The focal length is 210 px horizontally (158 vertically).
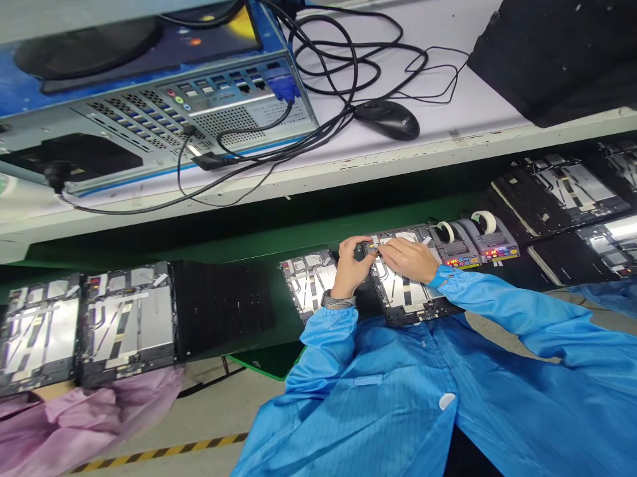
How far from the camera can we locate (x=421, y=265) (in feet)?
1.060

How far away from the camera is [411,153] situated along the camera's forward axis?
30.9 cm

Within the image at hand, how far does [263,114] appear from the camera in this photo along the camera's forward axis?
0.341 meters

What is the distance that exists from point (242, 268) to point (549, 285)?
0.919m

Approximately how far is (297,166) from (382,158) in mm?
137

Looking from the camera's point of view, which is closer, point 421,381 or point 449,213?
point 421,381

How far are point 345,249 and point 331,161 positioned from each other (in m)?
0.211

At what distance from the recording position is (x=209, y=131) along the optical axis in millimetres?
363

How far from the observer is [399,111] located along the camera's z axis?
299 millimetres

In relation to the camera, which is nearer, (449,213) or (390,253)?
(390,253)

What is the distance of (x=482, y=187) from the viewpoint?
0.549m

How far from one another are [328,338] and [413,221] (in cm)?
55.4

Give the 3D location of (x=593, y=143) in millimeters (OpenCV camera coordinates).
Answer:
(663, -312, 363)

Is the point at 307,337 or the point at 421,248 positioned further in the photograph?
the point at 307,337

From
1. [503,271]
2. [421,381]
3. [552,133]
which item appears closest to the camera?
[421,381]

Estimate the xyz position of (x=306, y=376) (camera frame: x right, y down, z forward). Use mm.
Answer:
(-16, 296, 349)

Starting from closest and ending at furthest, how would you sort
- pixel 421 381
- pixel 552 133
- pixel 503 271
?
pixel 421 381 → pixel 552 133 → pixel 503 271

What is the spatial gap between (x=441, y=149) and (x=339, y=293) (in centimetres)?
36.7

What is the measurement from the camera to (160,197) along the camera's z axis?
41.1cm

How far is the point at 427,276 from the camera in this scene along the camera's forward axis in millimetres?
334

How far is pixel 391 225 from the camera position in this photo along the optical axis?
0.721 meters

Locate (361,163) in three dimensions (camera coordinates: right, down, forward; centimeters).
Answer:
(7.0, -15.9, 32.5)

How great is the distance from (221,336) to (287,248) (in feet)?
1.270
